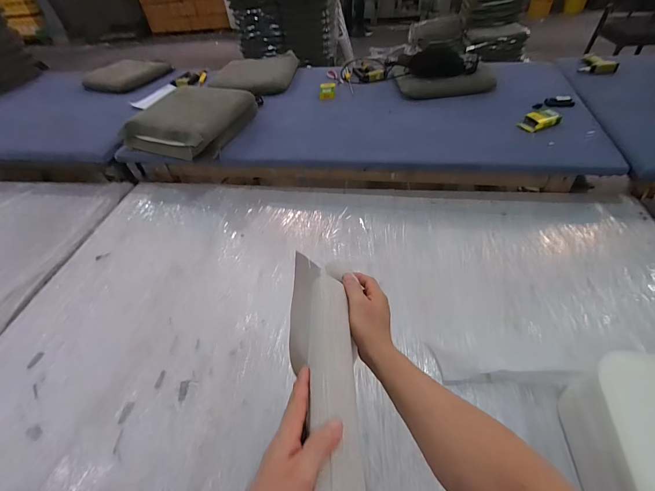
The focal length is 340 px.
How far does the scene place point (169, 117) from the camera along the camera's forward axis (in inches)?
54.45

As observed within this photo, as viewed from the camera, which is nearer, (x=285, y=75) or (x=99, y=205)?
(x=99, y=205)

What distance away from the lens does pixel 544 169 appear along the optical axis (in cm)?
120.0

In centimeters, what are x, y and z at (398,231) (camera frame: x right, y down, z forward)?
(25.0, -4.8, 118.3)

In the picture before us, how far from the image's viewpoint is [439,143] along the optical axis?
1.579 metres

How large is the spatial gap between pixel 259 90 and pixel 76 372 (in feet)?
4.619

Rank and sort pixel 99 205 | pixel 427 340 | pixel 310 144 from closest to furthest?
pixel 427 340, pixel 99 205, pixel 310 144

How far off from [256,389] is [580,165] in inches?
49.06

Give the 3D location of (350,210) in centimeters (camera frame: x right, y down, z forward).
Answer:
(8.8, -13.3, 128.3)

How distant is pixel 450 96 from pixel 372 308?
1447mm

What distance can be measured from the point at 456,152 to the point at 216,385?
53.19 inches

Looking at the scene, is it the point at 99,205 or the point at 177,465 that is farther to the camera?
the point at 99,205

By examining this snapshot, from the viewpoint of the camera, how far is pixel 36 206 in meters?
1.495

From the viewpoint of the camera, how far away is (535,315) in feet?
3.012

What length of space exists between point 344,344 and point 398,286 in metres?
0.598

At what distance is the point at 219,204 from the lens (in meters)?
1.381

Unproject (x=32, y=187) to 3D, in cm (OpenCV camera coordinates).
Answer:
(-141.2, -27.9, 161.6)

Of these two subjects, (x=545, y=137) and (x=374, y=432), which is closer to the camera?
(x=374, y=432)

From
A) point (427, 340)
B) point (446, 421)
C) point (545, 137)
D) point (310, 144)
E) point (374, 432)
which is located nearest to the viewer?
point (446, 421)

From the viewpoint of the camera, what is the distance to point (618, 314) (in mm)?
887

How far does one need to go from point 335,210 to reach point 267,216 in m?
0.264

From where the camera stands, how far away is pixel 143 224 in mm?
1326

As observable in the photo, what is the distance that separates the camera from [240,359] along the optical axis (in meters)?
0.913
